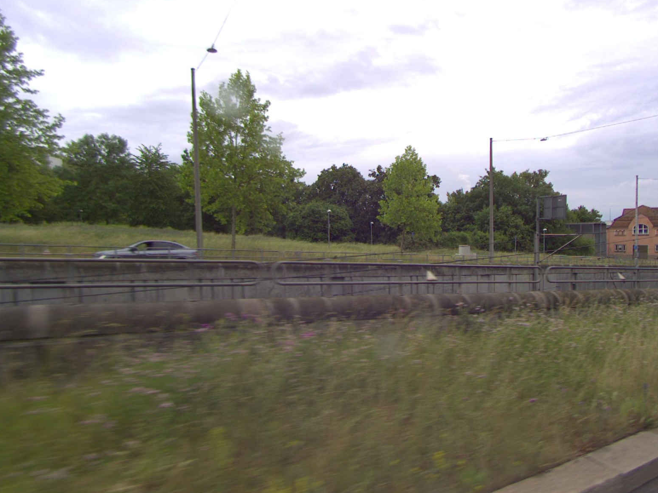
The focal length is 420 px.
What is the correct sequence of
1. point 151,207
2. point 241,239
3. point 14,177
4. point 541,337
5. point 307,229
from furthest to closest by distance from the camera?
point 151,207, point 307,229, point 241,239, point 14,177, point 541,337

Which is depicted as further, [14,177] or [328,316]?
[14,177]

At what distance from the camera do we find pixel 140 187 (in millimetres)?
55359

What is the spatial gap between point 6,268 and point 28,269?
47 centimetres

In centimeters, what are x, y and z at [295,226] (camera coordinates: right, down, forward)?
(-416, -242, 5257)

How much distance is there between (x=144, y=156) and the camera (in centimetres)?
5523

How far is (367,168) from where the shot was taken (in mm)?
60338

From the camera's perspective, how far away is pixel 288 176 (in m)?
30.4

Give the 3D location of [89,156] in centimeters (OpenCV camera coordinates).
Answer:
(-2858, -1036, 5232)

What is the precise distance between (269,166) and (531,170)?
58139 millimetres

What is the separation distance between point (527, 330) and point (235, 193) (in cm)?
2578

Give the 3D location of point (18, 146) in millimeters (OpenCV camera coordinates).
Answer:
(-16676, -5161, 23740)

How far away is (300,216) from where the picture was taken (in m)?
55.3

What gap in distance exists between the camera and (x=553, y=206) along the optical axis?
139 feet

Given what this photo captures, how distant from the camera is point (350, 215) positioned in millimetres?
61428

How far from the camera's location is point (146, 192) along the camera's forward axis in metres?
56.5

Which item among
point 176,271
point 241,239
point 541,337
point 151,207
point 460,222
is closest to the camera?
point 541,337

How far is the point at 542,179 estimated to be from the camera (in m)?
70.3

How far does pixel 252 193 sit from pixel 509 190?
170 feet

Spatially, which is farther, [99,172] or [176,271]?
[99,172]

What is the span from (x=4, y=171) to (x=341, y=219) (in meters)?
34.1

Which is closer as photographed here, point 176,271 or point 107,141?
point 176,271

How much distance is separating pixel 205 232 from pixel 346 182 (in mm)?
22863
